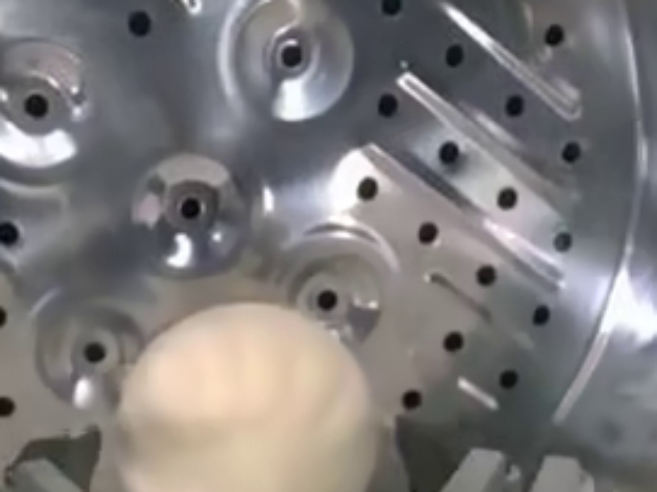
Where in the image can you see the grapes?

not visible

